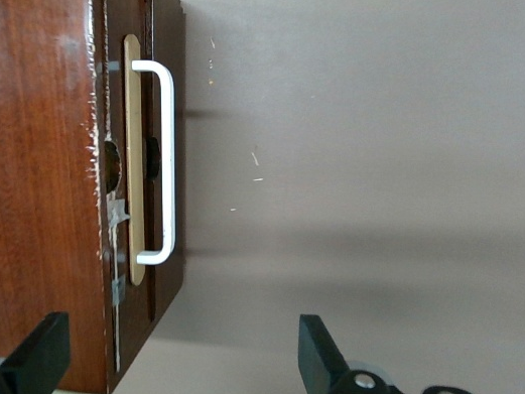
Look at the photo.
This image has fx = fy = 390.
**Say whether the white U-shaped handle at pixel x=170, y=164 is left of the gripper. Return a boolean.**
True

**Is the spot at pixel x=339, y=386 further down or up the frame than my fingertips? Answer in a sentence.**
The spot at pixel x=339, y=386 is further down in the frame.

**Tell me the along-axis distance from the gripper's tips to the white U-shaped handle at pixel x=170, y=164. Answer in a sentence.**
Ignoring sideways offset, the white U-shaped handle at pixel x=170, y=164 is ahead of the fingertips along the approach axis by 151 millimetres.

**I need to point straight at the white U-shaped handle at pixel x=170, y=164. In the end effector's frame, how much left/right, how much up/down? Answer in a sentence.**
To center the white U-shaped handle at pixel x=170, y=164 on the tool axis, the gripper moves 21 millimetres to the left and 58 millimetres up.

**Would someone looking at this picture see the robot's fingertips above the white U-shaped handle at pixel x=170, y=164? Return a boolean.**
False.

